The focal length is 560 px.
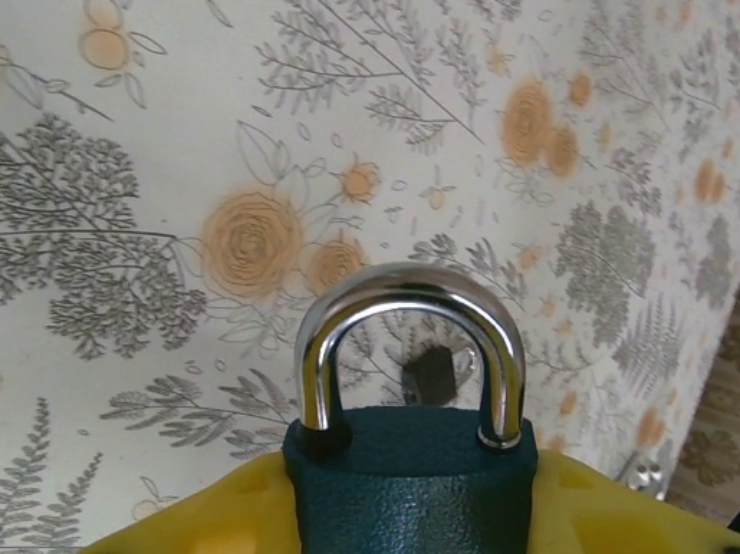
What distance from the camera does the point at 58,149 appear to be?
167 millimetres

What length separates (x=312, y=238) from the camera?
0.23m

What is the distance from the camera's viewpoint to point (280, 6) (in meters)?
0.20

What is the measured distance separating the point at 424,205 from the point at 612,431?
32.4cm

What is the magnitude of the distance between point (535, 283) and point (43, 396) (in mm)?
263

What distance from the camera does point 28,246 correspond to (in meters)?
0.17

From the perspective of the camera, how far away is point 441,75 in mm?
255

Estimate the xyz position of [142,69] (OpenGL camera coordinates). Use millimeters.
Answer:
(-69, 64, -177)

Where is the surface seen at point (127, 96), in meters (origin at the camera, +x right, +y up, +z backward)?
(-0.073, 0.055, -0.175)

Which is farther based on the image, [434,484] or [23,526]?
[23,526]

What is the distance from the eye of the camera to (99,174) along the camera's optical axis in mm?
175

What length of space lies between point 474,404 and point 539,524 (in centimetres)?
26.7

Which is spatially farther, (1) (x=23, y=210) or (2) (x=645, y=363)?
(2) (x=645, y=363)

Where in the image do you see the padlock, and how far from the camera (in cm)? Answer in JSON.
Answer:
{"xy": [414, 507], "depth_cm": 7.7}

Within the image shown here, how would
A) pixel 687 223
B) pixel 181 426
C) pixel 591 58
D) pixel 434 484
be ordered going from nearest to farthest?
1. pixel 434 484
2. pixel 181 426
3. pixel 591 58
4. pixel 687 223

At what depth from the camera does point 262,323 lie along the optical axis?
0.731 feet

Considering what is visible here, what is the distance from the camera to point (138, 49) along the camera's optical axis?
174mm

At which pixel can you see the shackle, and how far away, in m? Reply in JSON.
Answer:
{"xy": [411, 327], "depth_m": 0.278}

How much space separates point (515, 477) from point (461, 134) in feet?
0.72
